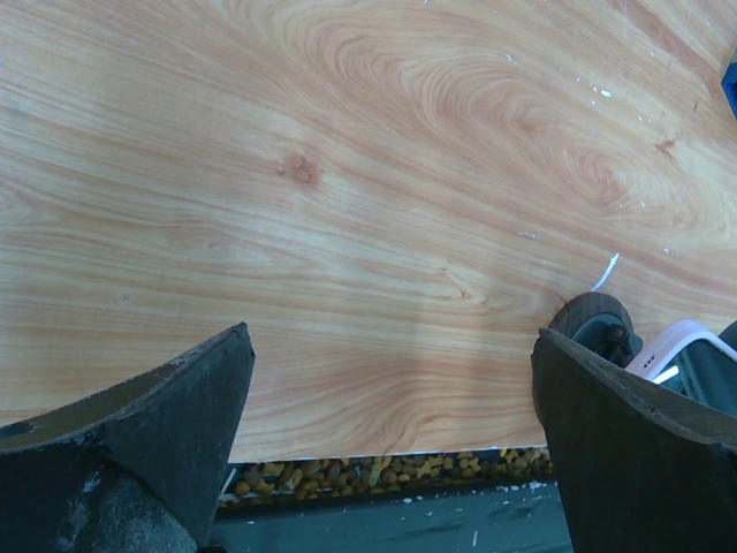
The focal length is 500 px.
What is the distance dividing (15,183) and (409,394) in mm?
169

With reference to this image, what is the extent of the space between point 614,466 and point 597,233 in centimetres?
22.7

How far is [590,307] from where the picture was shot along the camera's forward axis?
283 mm

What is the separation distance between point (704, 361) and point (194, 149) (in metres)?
0.210

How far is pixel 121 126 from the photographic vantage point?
16.1 centimetres

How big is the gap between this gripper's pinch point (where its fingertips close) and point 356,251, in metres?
0.068

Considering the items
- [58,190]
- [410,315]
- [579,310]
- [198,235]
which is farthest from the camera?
[579,310]

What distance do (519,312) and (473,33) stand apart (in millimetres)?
141

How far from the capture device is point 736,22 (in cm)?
35.0

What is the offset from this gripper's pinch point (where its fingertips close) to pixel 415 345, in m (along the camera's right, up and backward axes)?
(0.015, -0.013, -0.082)

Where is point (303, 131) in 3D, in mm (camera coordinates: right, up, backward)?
(-25, 55, -192)

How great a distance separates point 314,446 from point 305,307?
60mm

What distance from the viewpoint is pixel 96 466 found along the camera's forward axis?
0.237ft

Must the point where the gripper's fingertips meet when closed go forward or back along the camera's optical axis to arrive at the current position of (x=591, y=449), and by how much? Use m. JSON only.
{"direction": "back", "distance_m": 0.045}

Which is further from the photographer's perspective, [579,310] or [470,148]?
[579,310]

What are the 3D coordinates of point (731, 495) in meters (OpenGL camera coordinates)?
(0.047, -0.029, -0.061)

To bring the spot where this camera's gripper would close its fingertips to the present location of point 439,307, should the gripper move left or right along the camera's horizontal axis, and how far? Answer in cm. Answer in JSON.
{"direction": "right", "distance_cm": 2.7}

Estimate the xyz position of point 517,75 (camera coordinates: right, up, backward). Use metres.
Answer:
(0.075, 0.100, -0.245)

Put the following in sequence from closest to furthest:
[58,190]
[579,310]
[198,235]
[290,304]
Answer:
[58,190] → [198,235] → [290,304] → [579,310]

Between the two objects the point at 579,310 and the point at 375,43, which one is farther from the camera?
the point at 579,310

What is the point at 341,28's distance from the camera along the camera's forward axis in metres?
0.194

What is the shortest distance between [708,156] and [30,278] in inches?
16.30

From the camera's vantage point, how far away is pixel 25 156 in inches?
5.88

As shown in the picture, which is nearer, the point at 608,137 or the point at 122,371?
the point at 122,371

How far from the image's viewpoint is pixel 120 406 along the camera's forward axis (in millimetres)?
88

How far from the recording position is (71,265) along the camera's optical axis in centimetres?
15.8

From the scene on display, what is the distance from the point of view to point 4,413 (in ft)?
0.504
